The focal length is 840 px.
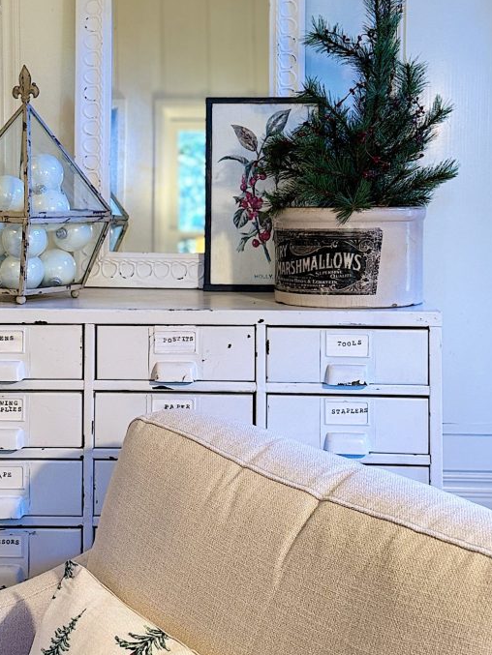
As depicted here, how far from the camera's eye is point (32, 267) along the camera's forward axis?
1.57 metres

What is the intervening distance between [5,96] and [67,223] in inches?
19.9

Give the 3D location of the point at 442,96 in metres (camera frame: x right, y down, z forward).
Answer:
(0.45, -0.53, 1.93)

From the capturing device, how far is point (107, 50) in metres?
1.85

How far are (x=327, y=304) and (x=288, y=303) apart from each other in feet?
0.29

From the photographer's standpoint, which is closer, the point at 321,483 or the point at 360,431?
the point at 321,483

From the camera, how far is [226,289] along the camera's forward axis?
73.2 inches

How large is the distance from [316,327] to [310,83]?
1.71 feet

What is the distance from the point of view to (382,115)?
5.09 ft

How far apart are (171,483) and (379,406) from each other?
0.58 meters

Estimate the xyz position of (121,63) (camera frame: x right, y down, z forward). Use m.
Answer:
(-0.28, -0.60, 1.86)

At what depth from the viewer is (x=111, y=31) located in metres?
1.85

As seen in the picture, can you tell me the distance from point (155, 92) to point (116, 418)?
78 centimetres

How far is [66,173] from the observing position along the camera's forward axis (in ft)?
5.47

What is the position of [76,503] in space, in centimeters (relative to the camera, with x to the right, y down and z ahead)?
(-30, 31, 152)

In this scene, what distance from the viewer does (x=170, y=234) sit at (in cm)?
189

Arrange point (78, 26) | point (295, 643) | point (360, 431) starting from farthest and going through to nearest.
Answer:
point (78, 26) > point (360, 431) > point (295, 643)

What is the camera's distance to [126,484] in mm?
1081

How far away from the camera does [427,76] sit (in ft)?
6.30

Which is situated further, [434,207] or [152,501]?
[434,207]

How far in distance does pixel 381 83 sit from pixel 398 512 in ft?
3.20

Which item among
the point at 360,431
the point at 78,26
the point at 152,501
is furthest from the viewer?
the point at 78,26

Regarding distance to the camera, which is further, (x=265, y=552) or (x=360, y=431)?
(x=360, y=431)
